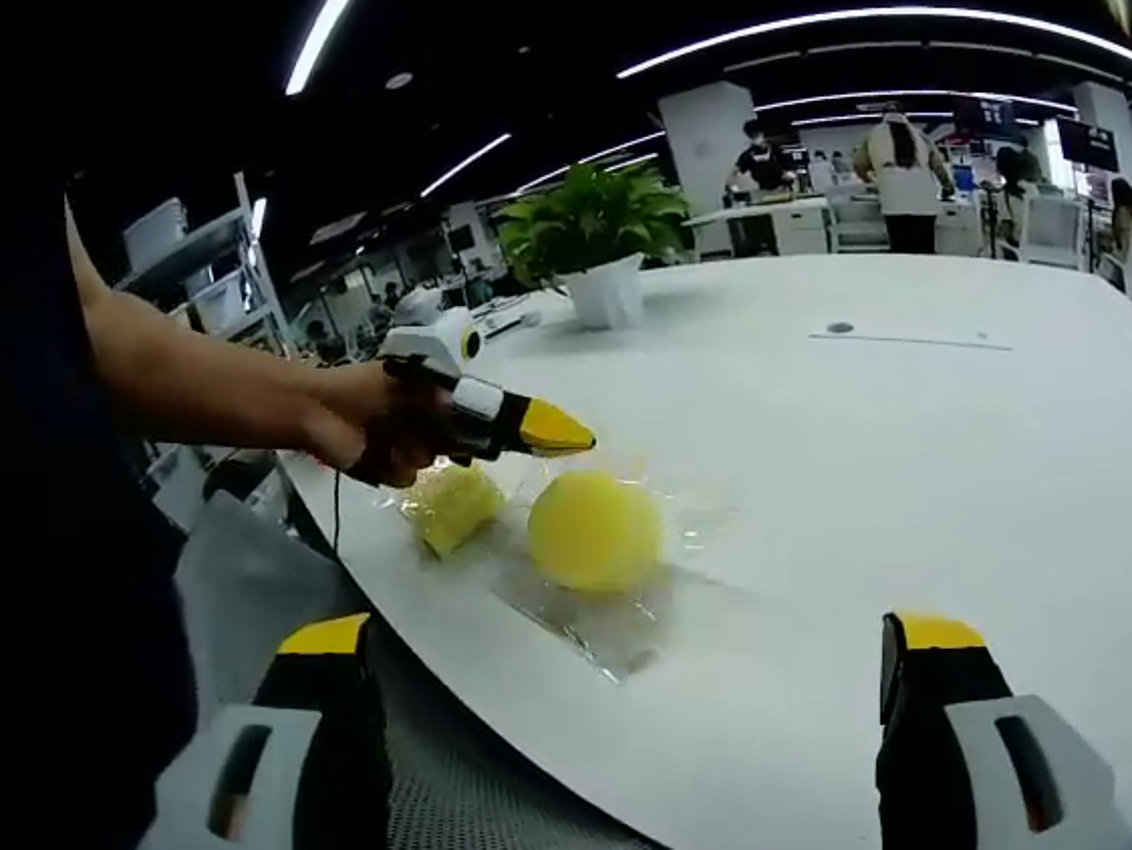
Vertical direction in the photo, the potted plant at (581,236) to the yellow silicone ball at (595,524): down.
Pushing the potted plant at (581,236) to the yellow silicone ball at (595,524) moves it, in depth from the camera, closer
